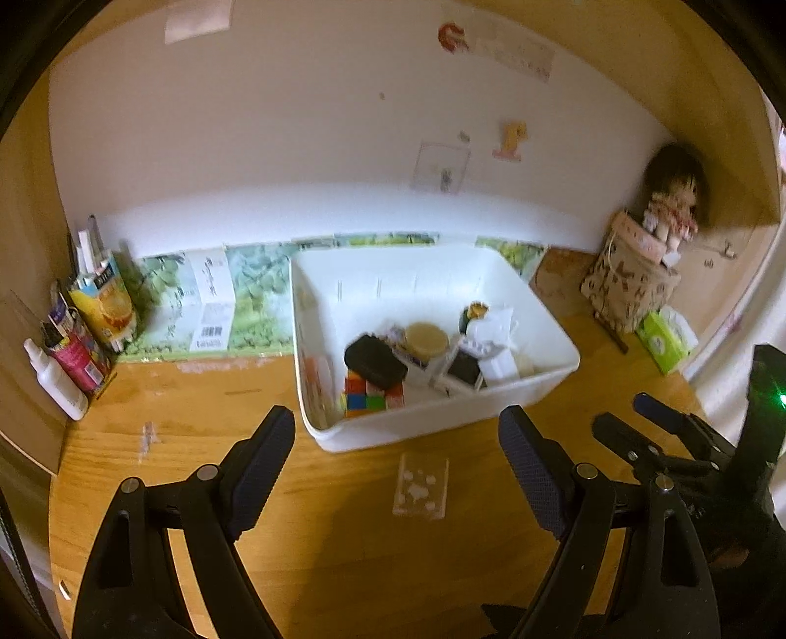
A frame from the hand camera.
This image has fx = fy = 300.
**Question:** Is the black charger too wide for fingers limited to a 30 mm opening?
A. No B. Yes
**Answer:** B.

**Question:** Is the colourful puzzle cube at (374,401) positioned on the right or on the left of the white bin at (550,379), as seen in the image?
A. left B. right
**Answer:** A.

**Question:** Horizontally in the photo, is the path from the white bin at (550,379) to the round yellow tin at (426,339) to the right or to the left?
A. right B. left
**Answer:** B.

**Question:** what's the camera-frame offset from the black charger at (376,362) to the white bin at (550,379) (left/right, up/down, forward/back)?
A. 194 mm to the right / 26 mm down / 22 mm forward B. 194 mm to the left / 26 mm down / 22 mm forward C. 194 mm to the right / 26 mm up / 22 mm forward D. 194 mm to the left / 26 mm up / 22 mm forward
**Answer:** A.

